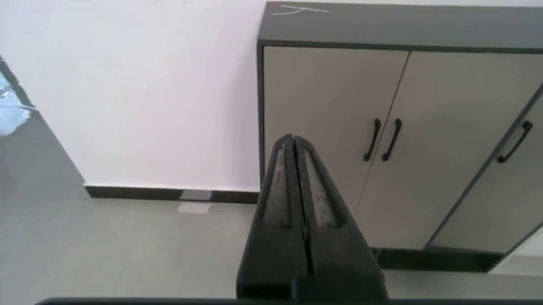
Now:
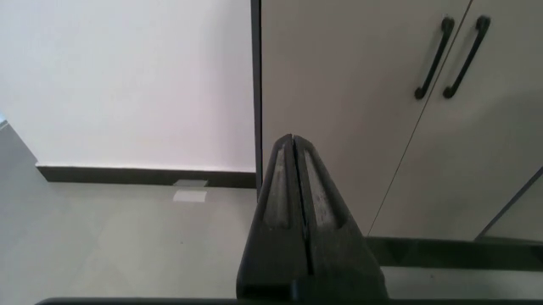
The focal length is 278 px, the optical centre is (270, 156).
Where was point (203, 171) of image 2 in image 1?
[214, 190]
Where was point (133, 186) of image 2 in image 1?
[159, 201]
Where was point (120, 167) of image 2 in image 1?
[148, 187]
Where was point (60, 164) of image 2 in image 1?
[101, 184]
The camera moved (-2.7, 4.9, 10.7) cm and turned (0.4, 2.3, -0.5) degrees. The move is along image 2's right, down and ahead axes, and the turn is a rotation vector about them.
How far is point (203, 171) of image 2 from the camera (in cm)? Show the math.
Same point in image 1: (214, 190)
Lens distortion: small
With the camera's turn undone = (214, 190) rotated by (-0.4, -2.3, 0.5) degrees = (202, 192)
Disparity in y = 192 − 171 = 21 px
Pixels from centre = 192 − 156 = 36 px
Depth = (focal length × move down − pixels from centre × move ahead) ÷ disparity = (278 × 4.9 − 36 × 10.7) ÷ 21 = (1362.2 − 385.2) ÷ 21 = 977 ÷ 21 = 46.5 cm
